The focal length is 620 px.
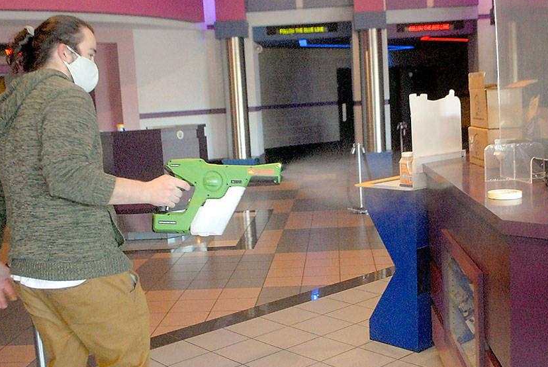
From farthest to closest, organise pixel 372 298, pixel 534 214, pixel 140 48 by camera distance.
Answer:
pixel 140 48
pixel 372 298
pixel 534 214

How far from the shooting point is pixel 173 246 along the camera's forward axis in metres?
6.60

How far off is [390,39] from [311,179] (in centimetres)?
389

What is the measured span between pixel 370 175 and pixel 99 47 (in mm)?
5142

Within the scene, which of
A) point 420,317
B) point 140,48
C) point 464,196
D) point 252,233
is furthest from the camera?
point 140,48

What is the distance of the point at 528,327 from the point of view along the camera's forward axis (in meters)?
1.85

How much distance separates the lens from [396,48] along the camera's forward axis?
1542 cm

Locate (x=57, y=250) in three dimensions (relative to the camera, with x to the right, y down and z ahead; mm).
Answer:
(-648, 200, 1907)

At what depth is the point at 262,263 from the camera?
5.64 metres

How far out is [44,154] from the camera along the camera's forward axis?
5.99 feet

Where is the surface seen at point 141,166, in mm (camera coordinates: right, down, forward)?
(-1435, -188, 6850)

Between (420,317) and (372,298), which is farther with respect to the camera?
(372,298)

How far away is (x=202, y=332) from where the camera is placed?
405 cm

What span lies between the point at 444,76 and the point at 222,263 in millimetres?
11897

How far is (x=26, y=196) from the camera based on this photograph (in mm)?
1904

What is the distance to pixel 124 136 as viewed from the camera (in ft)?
22.5

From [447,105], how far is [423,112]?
0.24 m

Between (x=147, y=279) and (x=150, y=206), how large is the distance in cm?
165

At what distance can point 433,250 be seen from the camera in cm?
338

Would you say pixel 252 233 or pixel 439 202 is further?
pixel 252 233

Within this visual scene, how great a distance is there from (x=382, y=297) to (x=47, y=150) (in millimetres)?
2320

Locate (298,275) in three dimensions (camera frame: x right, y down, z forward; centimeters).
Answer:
(21, 76, 520)

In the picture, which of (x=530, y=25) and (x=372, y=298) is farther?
(x=372, y=298)
